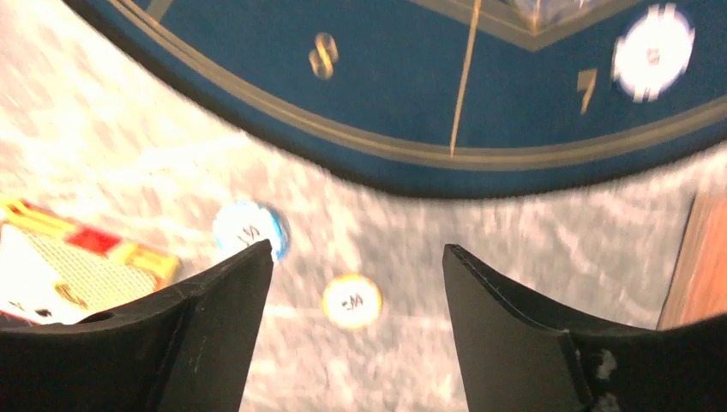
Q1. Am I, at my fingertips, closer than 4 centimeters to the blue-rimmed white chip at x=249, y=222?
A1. no

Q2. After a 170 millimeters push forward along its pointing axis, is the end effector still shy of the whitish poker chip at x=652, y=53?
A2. no

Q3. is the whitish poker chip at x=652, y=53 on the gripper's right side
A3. yes

